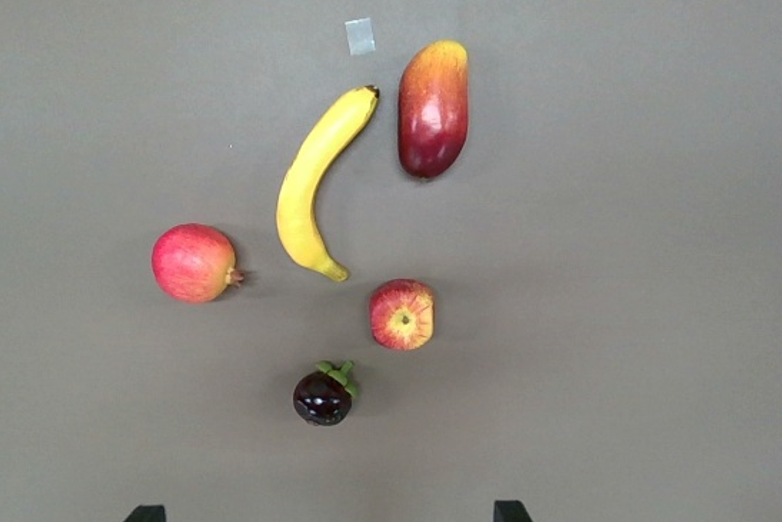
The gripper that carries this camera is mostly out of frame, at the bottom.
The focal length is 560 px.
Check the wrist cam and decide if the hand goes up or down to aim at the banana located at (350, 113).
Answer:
up
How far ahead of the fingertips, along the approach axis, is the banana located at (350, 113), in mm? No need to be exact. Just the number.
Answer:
359
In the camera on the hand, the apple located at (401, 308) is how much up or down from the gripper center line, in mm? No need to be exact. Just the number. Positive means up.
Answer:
+29
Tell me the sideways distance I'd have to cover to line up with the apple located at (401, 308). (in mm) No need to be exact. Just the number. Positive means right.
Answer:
+40
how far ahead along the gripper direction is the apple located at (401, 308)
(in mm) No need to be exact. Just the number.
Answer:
368
